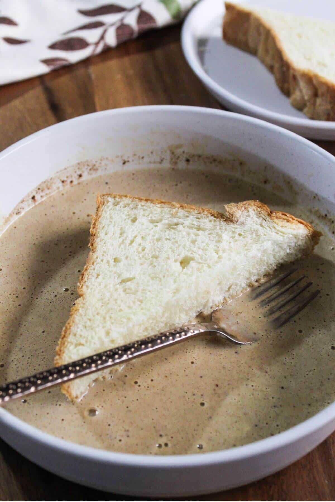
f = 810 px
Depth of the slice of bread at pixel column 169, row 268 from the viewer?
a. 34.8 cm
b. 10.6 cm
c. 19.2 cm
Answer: a
